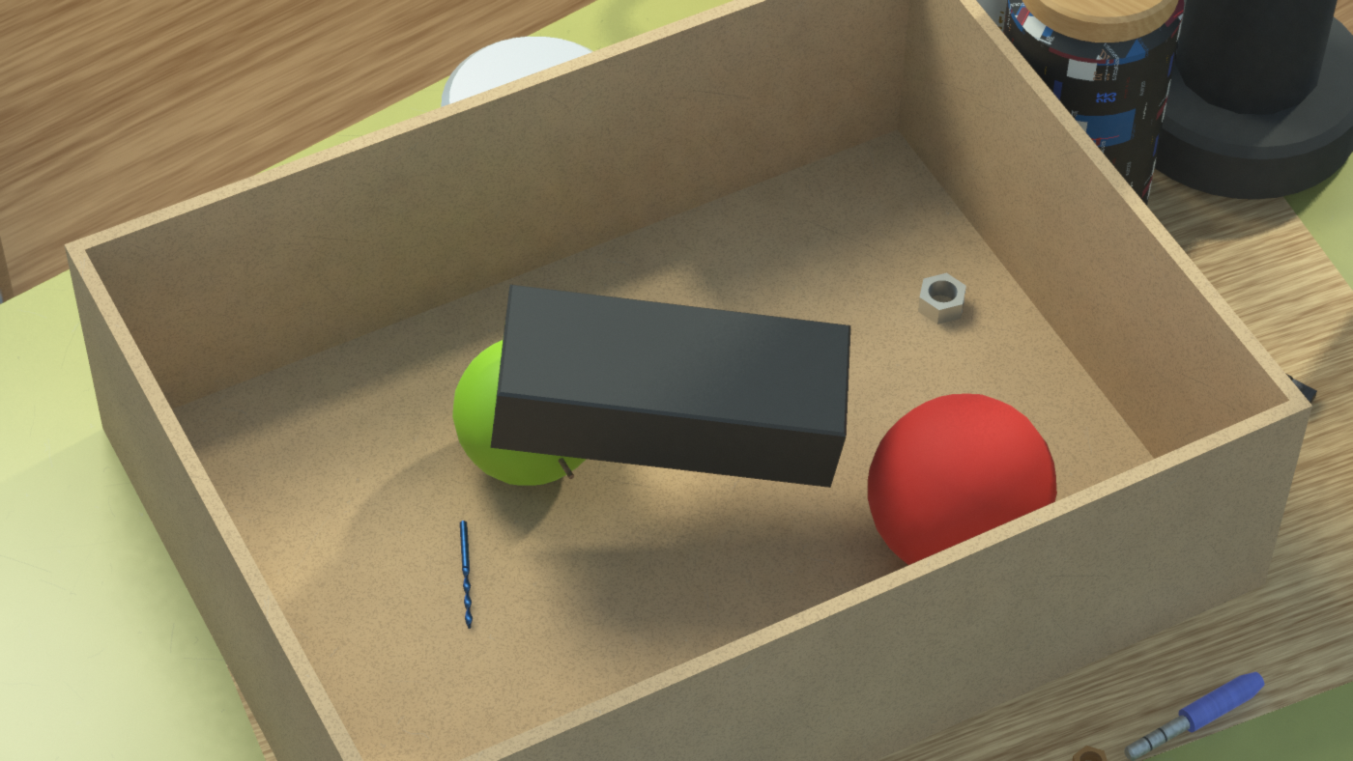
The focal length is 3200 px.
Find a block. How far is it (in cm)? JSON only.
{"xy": [672, 386], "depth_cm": 127.0}
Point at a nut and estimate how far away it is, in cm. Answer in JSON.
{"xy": [941, 288], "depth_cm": 142.6}
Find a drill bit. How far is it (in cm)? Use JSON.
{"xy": [466, 570], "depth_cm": 132.9}
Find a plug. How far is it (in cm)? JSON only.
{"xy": [1199, 713], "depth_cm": 128.3}
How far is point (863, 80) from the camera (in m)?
1.454
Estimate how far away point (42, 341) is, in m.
1.411
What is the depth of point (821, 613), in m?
1.178
